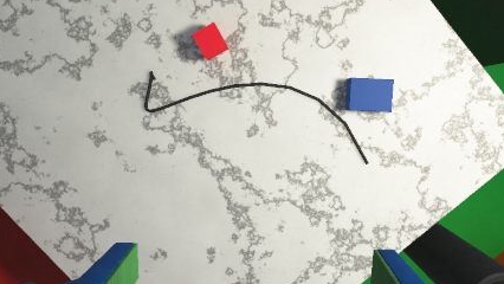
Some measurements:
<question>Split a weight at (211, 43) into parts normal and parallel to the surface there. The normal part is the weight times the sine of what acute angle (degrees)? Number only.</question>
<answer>89</answer>
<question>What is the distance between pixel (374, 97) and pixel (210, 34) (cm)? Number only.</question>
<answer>21.8</answer>
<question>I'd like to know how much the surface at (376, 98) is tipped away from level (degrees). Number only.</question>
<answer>0</answer>
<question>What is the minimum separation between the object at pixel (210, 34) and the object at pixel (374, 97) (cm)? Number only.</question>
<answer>15.9</answer>
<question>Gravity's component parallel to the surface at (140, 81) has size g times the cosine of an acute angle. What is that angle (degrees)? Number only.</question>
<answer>90</answer>
